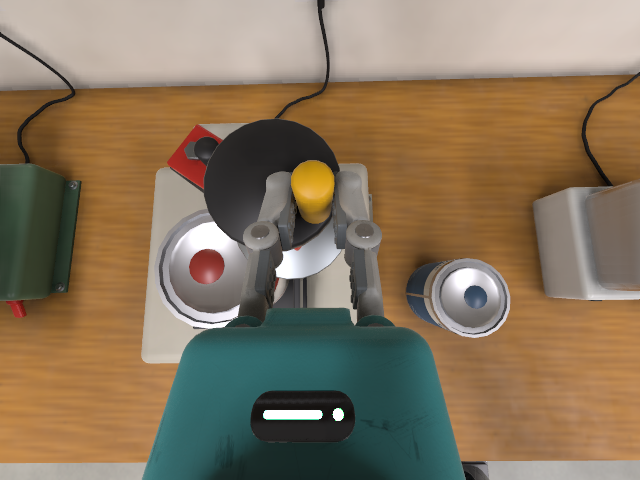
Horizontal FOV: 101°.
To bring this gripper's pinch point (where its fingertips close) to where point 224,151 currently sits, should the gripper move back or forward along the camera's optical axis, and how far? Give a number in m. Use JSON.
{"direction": "forward", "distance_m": 0.021}

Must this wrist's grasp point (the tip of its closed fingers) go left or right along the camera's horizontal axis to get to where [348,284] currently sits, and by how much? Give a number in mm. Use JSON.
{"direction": "right", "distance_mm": 44}

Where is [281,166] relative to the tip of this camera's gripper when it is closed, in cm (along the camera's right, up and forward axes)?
(-1.7, 2.1, 1.9)

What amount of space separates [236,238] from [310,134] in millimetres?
67

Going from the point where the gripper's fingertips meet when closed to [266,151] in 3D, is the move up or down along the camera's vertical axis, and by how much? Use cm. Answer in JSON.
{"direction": "up", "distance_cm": 2.9}

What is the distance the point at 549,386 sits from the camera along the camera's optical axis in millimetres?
462

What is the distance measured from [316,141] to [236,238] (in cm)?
6.5

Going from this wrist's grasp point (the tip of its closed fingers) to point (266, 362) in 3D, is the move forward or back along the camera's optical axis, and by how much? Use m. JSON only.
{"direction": "back", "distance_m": 0.064}

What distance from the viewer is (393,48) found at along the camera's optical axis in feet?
1.583

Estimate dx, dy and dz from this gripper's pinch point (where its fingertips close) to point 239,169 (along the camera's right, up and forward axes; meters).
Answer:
(-0.039, 0.019, 0.019)

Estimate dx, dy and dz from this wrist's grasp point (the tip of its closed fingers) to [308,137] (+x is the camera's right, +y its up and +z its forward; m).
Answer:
(-0.003, 0.037, 0.021)

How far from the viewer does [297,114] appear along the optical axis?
1.796 ft

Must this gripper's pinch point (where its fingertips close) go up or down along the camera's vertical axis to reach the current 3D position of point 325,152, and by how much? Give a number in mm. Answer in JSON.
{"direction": "up", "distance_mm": 28}

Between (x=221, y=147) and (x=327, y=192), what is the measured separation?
77mm

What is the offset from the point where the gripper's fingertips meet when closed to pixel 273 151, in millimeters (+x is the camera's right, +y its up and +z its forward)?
(-22, 29, 20)

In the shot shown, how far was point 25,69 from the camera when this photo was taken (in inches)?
20.37

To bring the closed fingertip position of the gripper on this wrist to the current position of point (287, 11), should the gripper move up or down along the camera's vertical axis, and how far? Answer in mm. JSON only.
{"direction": "up", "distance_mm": 338}

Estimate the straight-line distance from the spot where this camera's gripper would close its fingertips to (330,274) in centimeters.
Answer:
27.8

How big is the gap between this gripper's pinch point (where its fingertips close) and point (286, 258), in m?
0.111

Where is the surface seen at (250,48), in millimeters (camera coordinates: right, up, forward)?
(-125, 344, 478)
